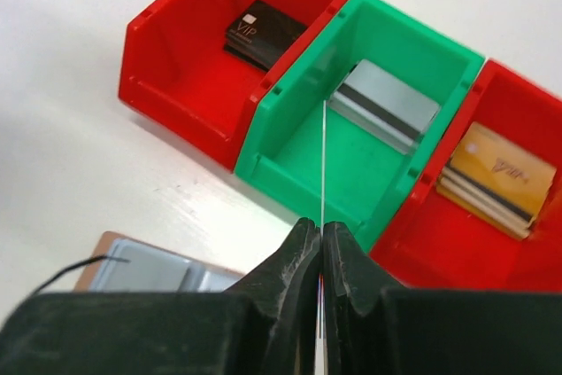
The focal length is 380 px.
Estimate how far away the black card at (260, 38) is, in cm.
38.6
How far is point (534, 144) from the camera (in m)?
0.324
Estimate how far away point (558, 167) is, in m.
0.326
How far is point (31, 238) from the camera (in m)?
0.294
